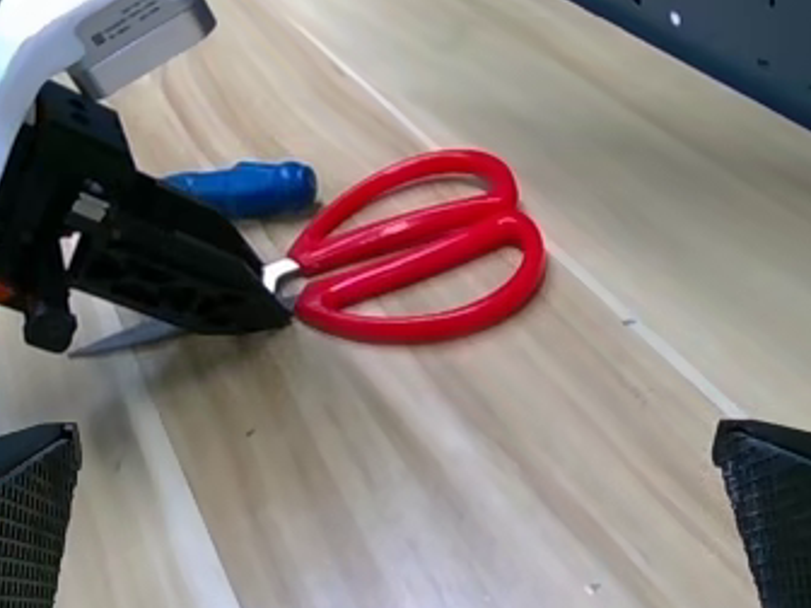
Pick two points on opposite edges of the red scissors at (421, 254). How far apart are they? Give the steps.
True size ≈ 8.7 cm
Edges: (294, 315), (516, 209)
Size in pixels = sqrt((516 - 294)^2 + (315 - 209)^2) = 246 px
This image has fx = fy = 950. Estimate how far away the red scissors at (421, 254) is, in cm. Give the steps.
Distance from the camera = focal length * true size / size in pixels = 950 * 8.7 / 246 = 33.6 cm
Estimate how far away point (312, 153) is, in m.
0.410
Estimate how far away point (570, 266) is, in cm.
31.9
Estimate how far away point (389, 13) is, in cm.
47.3
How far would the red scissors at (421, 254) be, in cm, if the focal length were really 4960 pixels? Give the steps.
Distance from the camera = focal length * true size / size in pixels = 4960 * 8.7 / 246 = 175.4 cm
